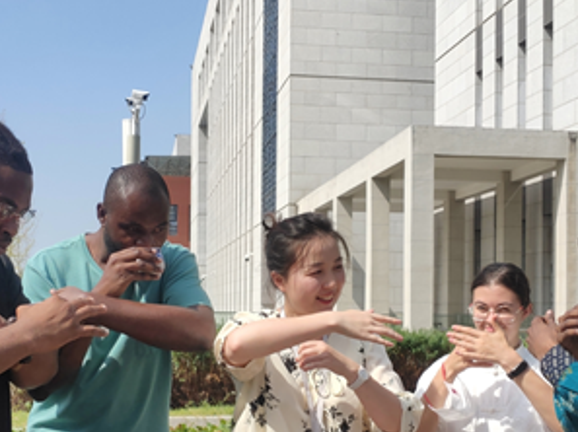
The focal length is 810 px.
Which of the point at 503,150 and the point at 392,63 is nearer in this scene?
the point at 503,150

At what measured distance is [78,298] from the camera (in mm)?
2093

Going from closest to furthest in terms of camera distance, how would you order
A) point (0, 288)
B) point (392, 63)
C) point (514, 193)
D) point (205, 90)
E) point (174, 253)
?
point (0, 288), point (174, 253), point (514, 193), point (392, 63), point (205, 90)

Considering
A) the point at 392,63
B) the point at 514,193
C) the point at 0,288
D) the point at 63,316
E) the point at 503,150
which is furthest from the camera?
the point at 392,63

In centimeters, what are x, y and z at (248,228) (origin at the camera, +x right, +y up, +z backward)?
(-198, -64, -3920)

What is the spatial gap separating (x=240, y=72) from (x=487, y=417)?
1579 inches

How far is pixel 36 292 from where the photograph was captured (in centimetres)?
288

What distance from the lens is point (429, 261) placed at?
16911 mm

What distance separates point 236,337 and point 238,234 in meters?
41.2

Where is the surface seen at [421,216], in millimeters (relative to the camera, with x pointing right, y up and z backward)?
(2667, -35, -16408)

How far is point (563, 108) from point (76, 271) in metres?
15.7

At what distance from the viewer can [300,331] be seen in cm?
251

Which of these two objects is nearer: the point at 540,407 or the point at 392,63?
the point at 540,407

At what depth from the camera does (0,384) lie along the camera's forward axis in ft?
7.44

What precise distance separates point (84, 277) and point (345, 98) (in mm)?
25065

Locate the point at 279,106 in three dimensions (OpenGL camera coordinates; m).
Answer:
(-0.35, 3.85, -29.04)

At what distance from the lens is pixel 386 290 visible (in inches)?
769

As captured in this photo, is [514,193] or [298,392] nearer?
[298,392]

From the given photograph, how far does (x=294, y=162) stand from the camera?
26.7 meters

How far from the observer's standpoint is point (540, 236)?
60.7 feet

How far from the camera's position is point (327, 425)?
2766mm

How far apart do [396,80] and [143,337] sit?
2604 centimetres

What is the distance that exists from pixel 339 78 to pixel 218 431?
73.8ft
